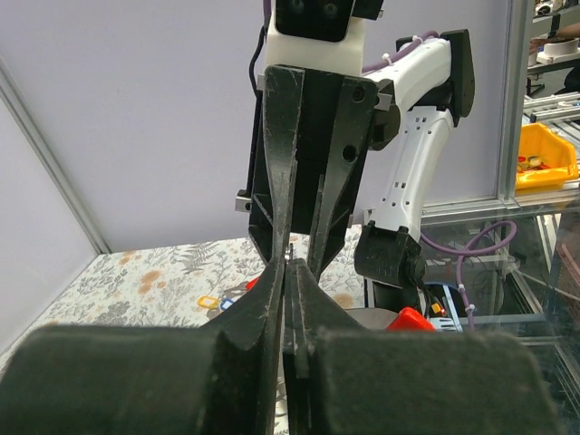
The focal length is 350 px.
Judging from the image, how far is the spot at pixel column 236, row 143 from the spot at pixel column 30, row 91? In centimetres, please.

Straight line: 48.1 centimetres.

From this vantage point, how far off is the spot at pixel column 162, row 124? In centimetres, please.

The spot at pixel column 162, row 124 sits about 78.4 centimetres away.

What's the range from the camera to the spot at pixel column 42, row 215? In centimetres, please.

It's roughly 84.0 centimetres from the lens.

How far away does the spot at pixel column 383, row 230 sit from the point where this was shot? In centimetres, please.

The depth is 47.8 centimetres.

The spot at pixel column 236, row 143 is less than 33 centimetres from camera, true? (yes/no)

no

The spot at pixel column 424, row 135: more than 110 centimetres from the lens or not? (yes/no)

no

